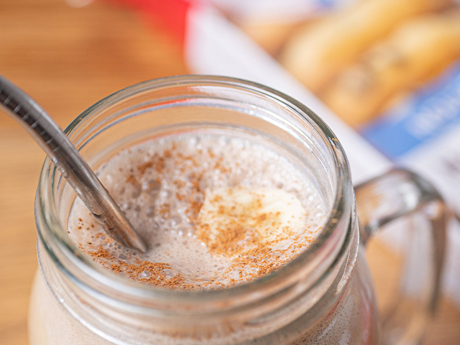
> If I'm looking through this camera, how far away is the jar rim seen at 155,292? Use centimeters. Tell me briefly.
The distance from the camera to the jar rim seen at 155,292 is 16.4 centimeters.
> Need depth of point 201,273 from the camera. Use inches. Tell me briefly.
Point 201,273 is at a depth of 7.7 inches.
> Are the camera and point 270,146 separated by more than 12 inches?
no
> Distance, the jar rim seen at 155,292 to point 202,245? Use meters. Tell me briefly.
The estimated distance from point 202,245 to the jar rim seen at 155,292 is 0.039 meters.
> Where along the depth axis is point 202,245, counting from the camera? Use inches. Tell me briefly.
Seen from the camera, point 202,245 lies at a depth of 8.0 inches.
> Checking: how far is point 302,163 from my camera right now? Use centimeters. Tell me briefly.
Looking through the camera, point 302,163 is about 21.2 centimeters away.
